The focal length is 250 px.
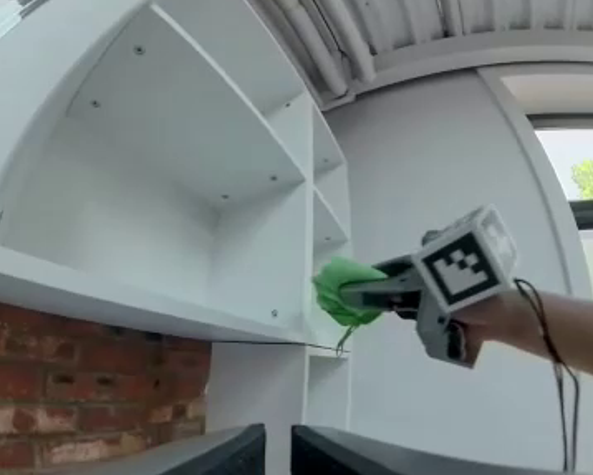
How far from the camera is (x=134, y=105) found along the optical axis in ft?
1.130

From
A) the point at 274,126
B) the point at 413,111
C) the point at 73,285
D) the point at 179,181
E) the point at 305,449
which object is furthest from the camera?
the point at 413,111

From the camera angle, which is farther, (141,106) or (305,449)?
(141,106)

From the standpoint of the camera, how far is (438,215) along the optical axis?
106.5 centimetres

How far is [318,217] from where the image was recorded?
65.0 centimetres

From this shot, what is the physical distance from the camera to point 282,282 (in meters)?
0.448

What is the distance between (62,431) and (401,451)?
1.659ft

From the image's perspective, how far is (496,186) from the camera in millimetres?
1008

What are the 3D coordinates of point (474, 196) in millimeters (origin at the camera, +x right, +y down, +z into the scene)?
(790, -218, 1033)

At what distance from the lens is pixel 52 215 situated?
0.933 feet

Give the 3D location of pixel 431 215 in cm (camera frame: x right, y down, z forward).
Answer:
(59.8, -11.5, 107.8)

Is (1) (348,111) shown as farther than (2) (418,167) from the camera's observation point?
Yes

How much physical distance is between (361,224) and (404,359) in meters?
0.638

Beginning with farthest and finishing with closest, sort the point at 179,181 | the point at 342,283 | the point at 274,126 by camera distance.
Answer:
the point at 274,126 > the point at 179,181 > the point at 342,283

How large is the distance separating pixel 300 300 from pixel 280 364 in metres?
0.120

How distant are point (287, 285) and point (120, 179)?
1.186ft

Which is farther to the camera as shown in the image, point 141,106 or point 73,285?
point 141,106

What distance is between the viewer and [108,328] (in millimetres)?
363

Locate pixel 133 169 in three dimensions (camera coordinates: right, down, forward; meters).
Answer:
(-0.301, -0.142, 0.428)

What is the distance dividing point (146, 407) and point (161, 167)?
49.5 cm

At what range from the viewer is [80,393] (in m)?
0.279

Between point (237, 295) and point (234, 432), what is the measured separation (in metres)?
0.418

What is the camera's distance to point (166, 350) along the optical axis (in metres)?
0.458
